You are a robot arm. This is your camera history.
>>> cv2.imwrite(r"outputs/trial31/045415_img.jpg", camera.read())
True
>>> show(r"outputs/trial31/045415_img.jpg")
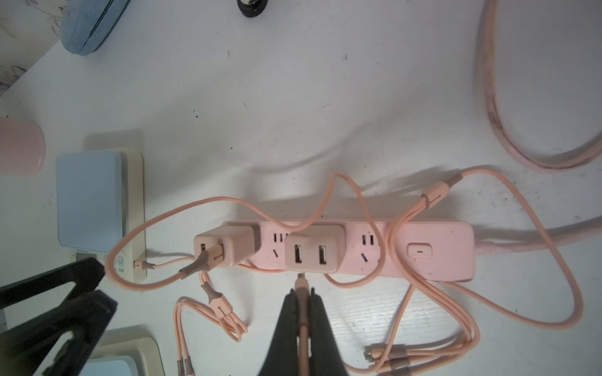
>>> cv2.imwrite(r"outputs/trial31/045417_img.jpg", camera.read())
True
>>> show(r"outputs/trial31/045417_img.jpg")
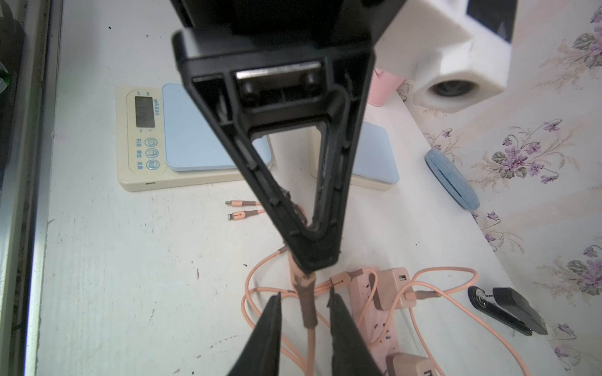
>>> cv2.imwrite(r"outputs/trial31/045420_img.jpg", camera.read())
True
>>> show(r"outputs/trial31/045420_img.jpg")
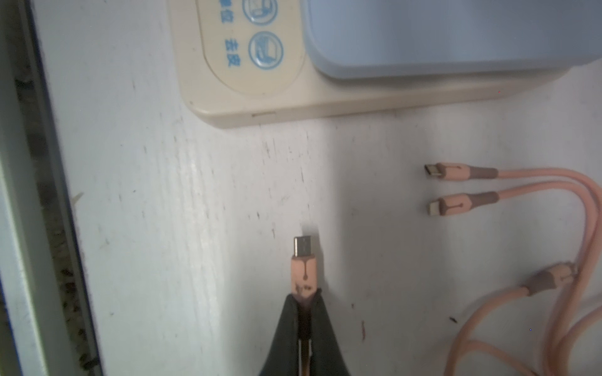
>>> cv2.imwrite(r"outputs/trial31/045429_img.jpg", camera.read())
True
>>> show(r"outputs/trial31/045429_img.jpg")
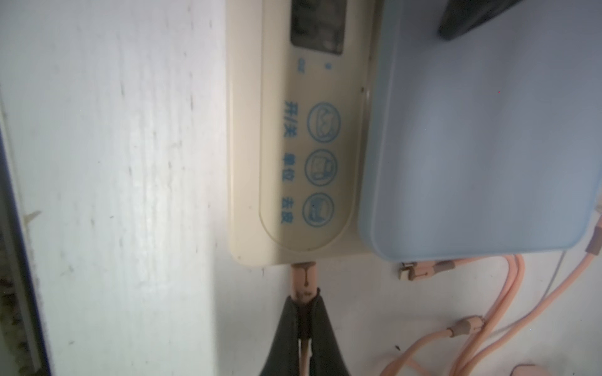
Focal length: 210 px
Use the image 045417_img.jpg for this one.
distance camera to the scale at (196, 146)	10.0 inches
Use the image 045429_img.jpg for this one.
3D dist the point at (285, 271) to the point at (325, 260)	0.8 inches
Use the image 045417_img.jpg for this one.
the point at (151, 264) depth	8.5 inches
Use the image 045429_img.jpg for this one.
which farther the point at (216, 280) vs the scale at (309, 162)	the point at (216, 280)
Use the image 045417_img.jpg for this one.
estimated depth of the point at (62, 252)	7.6 inches
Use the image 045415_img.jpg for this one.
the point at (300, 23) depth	9.0 inches
